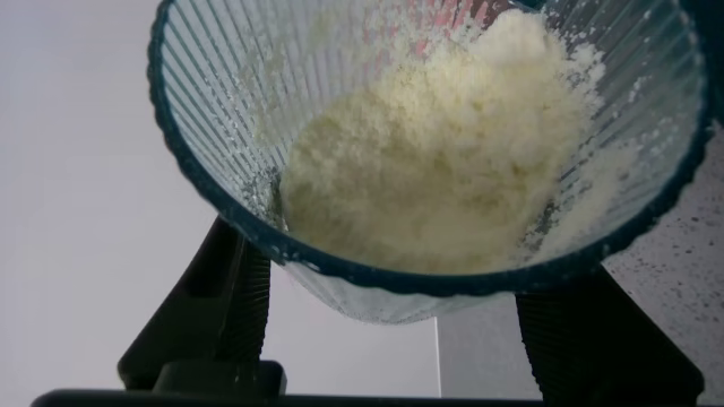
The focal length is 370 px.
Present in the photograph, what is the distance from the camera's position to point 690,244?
20.8cm

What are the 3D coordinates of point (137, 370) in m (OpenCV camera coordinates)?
(-0.041, 0.032, 0.068)

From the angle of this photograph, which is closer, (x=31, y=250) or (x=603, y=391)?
(x=603, y=391)

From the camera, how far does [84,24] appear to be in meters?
0.45

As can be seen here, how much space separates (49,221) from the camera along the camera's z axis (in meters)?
0.47

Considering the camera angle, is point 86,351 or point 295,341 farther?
point 295,341

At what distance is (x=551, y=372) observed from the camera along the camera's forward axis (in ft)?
0.29

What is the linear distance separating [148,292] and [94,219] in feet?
0.40

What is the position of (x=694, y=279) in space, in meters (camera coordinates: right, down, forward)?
(0.199, 0.046, 0.213)

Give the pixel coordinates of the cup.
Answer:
[226,102]

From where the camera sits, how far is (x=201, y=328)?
0.248ft

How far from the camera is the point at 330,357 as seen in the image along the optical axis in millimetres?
650

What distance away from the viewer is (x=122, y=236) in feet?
1.62

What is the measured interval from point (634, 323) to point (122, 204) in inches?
21.87

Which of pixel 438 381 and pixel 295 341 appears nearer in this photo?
pixel 295 341

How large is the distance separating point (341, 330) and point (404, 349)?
154 millimetres

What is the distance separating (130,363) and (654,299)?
0.986ft

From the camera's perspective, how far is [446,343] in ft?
2.26
